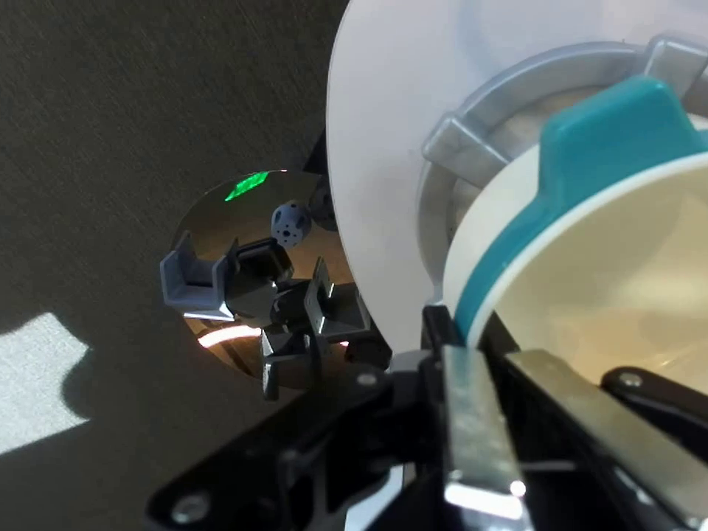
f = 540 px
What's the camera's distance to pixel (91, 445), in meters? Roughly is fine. About 1.80 m.
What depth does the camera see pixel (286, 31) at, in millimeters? I'd say 1031 mm.
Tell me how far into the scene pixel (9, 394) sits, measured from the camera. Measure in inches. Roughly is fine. 67 in, roughly.
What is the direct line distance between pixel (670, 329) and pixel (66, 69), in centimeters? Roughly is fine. Best guess: 125 cm.
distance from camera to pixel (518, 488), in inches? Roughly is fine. The depth is 3 in.
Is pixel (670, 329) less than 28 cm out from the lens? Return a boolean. true
